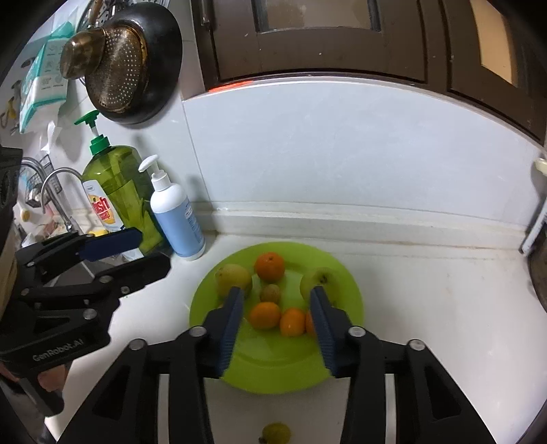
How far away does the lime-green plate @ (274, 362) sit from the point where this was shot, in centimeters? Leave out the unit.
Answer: 20.5
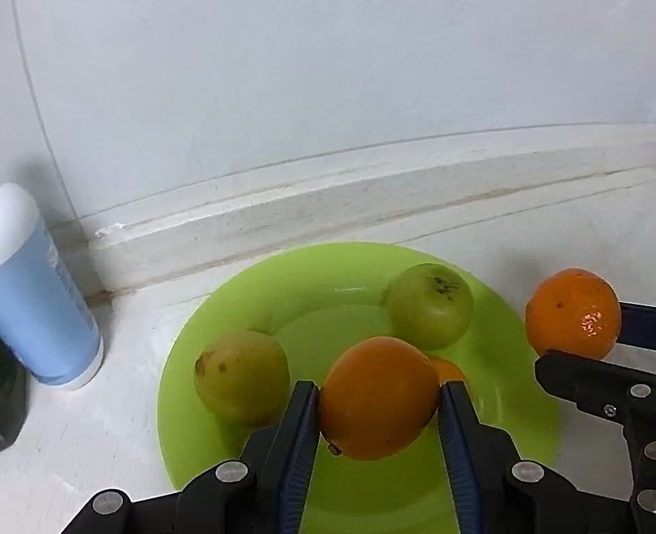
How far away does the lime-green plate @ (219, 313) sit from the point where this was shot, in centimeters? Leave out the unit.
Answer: 25.5
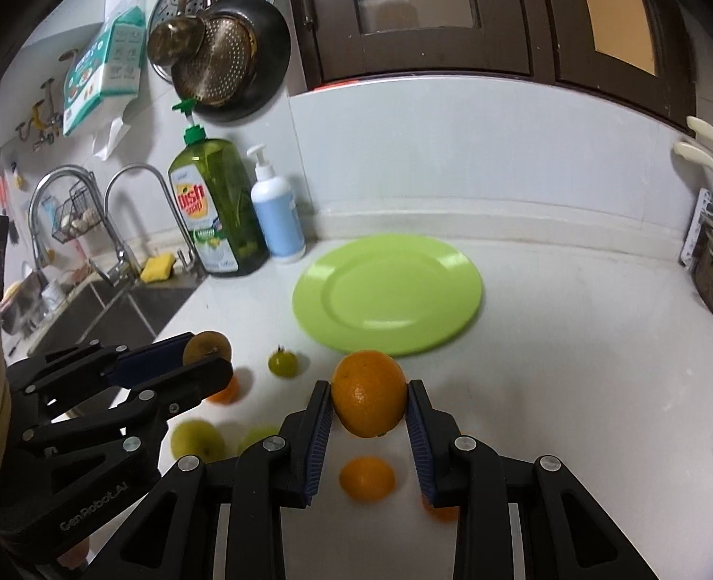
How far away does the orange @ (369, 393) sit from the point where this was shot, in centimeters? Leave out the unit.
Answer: 10.1
